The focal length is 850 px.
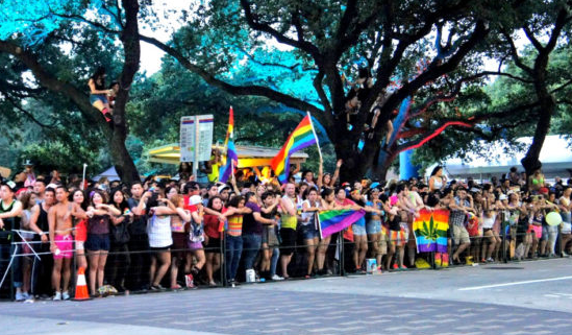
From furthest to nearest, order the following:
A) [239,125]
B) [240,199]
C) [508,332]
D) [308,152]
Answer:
[308,152] → [239,125] → [240,199] → [508,332]

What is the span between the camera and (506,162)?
38.9 metres

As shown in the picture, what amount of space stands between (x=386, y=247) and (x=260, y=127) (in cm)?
2283

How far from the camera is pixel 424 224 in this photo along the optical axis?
1882 cm

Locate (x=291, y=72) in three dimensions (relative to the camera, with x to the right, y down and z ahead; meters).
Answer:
(0.21, -3.86, 34.63)

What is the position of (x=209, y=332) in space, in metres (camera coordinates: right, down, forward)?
(-0.86, 1.87, 9.70)

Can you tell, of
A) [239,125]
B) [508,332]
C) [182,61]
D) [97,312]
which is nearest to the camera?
[508,332]

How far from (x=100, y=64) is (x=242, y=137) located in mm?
13745

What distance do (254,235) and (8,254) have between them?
4.45 meters

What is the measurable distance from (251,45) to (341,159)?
6854 millimetres

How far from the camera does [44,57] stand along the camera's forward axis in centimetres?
2808

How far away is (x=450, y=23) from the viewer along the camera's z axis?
95.0 ft

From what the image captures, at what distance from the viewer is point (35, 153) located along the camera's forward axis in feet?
129

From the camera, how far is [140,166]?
66969mm

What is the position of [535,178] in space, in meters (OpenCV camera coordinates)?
(8.29, 0.38, 28.42)

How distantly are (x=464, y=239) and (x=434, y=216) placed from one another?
114 centimetres

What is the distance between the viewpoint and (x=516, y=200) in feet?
70.4

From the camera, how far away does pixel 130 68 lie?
22.7 meters

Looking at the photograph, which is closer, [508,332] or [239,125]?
[508,332]

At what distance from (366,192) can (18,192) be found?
7593 mm

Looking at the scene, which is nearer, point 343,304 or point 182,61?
point 343,304

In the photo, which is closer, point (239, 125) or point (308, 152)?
point (239, 125)

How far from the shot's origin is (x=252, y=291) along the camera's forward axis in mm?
14443
